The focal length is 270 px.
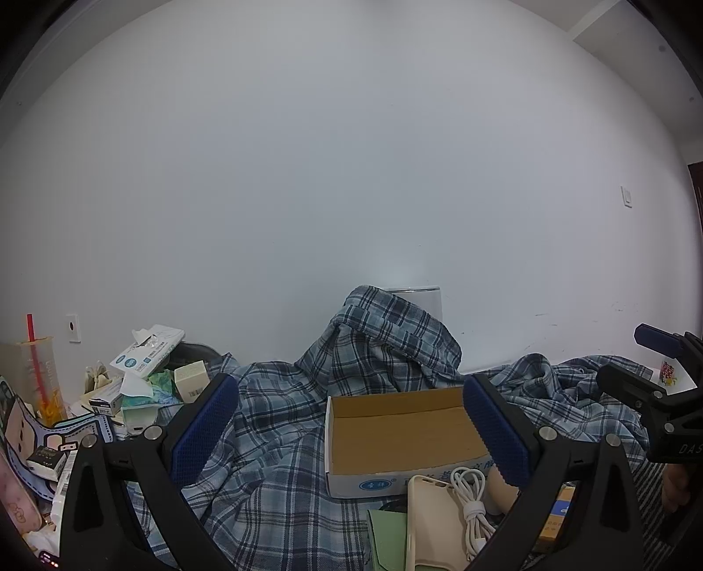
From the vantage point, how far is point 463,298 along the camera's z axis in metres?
0.59

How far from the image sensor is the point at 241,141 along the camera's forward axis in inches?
20.50

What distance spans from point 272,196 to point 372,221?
223mm

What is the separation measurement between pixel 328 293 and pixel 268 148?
1.182 ft

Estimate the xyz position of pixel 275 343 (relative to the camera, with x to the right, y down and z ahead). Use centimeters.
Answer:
(-16.5, 10.3, 56.5)

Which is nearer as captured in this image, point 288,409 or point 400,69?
point 288,409

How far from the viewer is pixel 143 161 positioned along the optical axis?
49.7 centimetres

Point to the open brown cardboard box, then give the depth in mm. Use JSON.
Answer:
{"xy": [396, 434], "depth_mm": 347}

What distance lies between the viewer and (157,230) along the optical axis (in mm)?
521

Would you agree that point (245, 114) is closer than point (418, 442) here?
No

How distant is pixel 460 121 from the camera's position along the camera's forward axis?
1.804 feet

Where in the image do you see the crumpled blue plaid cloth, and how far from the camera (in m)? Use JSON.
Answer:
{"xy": [281, 439], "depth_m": 0.327}

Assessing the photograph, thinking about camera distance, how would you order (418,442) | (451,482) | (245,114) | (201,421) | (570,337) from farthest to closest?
(570,337)
(245,114)
(418,442)
(451,482)
(201,421)

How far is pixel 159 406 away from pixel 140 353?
0.16 m

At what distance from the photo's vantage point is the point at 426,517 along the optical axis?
0.539ft

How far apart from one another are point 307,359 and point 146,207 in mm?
557

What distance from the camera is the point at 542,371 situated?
1.192 feet

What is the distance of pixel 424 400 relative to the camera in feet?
1.33

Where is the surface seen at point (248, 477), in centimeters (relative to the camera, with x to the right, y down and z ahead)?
(-11.7, 20.7, 24.1)
